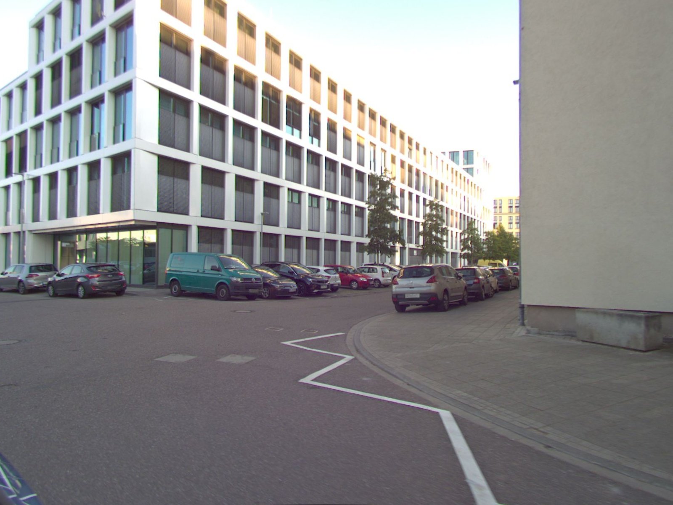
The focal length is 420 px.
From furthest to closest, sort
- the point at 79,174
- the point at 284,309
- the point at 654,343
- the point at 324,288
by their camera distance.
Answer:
the point at 79,174 > the point at 324,288 > the point at 284,309 > the point at 654,343

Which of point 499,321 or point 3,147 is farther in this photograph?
point 3,147

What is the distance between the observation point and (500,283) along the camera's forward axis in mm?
25162

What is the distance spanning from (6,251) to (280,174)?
21599mm

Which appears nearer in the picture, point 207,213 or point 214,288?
point 214,288

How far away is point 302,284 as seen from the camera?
21.2 m

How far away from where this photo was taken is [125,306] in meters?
14.0

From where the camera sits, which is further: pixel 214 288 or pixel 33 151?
pixel 33 151

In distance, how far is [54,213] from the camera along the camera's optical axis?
26.0 metres

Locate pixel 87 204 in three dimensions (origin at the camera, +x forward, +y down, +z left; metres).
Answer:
(23.49, -2.67, 14.15)

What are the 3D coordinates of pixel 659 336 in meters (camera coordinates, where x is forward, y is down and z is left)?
(7.01, 1.35, -5.30)

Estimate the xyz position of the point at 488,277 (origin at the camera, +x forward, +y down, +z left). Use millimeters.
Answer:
(19637, 1118, -7023)

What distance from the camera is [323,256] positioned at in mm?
34815

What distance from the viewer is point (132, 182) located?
66.4ft

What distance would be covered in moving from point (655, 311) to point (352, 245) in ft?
104

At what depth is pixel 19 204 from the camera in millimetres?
29671

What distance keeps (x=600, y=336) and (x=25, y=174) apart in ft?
118

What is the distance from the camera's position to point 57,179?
2594 centimetres

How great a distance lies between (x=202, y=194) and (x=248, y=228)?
389cm

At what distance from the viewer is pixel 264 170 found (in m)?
28.9

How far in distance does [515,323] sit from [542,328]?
1.42 m

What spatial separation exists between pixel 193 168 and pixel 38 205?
12.7 meters

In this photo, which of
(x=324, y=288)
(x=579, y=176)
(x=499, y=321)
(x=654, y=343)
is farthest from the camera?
(x=324, y=288)
